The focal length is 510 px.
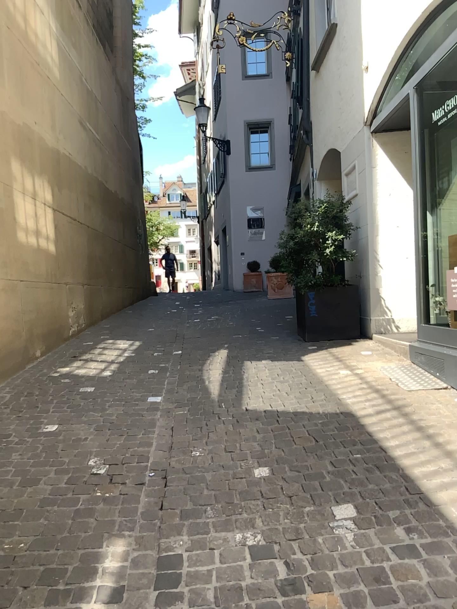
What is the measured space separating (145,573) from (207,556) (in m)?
0.24

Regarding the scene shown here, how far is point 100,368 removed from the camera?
487cm

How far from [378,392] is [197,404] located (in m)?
1.33

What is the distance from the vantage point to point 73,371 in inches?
188

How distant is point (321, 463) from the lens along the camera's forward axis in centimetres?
267

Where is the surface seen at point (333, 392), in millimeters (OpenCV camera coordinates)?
(773, 670, 3795)

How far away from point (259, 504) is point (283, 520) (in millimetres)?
173

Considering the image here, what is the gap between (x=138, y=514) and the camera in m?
2.32

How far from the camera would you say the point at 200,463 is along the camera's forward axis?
2.80 meters

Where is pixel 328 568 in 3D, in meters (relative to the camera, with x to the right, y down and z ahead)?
(0.36, 0.98, 1.88)

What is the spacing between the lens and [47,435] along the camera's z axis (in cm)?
320

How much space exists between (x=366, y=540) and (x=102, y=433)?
1.83 metres

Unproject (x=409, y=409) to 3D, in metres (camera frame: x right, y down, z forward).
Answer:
(1.19, 0.70, 3.37)

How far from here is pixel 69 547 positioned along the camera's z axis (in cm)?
208

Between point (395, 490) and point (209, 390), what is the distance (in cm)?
198

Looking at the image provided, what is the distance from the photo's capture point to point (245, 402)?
373 centimetres

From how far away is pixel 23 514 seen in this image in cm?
231
